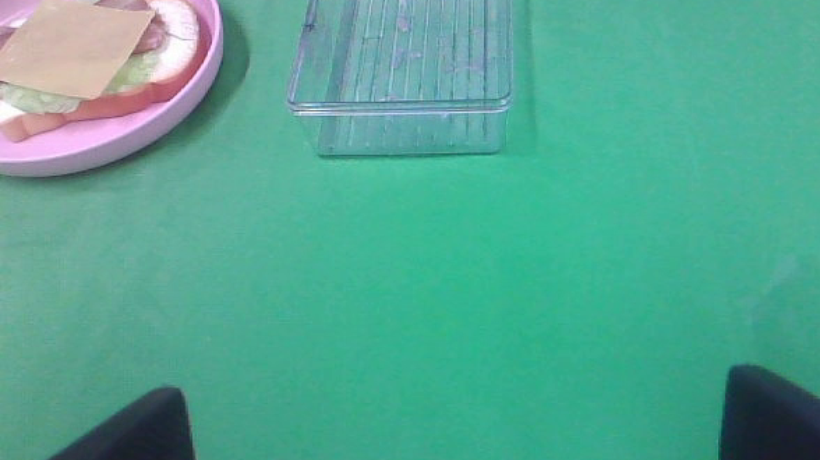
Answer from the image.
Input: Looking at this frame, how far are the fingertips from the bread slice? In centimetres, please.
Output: Something like 42.5 cm.
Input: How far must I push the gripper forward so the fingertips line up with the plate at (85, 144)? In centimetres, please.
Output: Approximately 35.3 cm.
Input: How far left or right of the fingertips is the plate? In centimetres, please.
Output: About 22.6 cm left.
